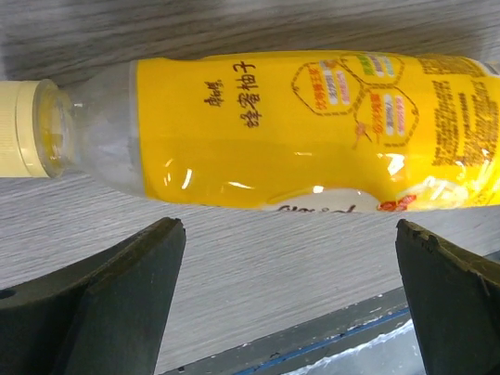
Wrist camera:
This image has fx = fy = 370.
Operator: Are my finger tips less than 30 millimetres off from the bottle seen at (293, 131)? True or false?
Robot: False
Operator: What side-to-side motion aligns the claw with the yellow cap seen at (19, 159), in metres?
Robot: Left: 0.078 metres
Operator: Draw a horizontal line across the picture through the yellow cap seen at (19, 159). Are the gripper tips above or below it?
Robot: Below
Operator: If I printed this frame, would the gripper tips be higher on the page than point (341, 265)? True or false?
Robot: True
